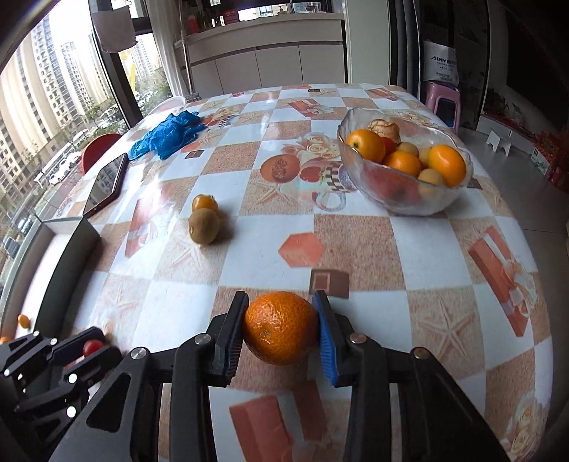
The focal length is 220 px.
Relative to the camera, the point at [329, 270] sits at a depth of 14 centimetres.
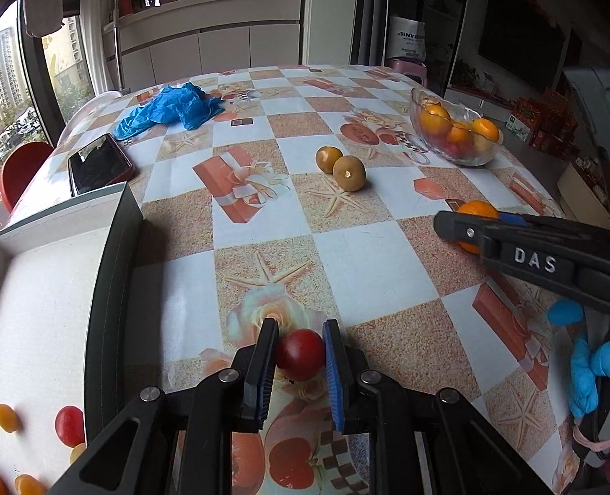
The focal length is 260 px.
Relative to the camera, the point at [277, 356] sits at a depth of 10 centimetres.
